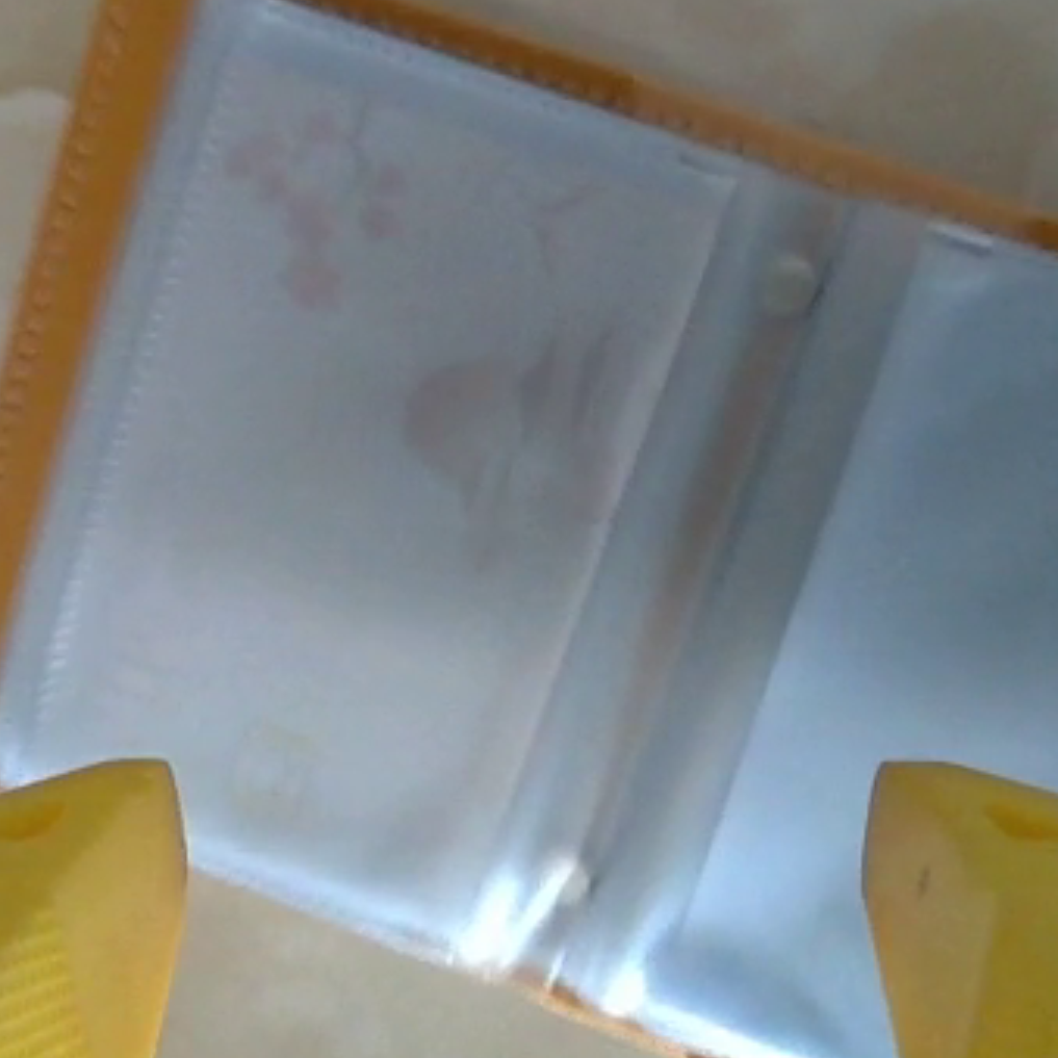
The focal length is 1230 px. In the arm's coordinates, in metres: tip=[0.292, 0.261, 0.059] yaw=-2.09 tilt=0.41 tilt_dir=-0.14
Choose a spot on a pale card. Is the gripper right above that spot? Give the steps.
Pale card: at (379, 507)
Where the gripper would land: (581, 665)
Gap right in the picture ≈ -0.022 m
Gap up in the picture ≈ 0.018 m
Picture right, in the arm's axes = (cos(yaw), sin(yaw)) = (cos(-2.09), sin(-2.09)) = (-0.496, -0.868)
Picture up, in the arm's axes = (-sin(yaw), cos(yaw)) = (0.868, -0.496)
Move = gap right × picture right + gap up × picture up = -0.022 × (-0.496, -0.868) + 0.018 × (0.868, -0.496) = (0.027, 0.010) m
New position = tip + move = (0.292, 0.261) + (0.027, 0.010) = (0.319, 0.271) m
Length of the move = √(0.027² + 0.010²) = 0.029 m
Lined up (within 0.02 m)? 0.029 ≥ 0.02, so no
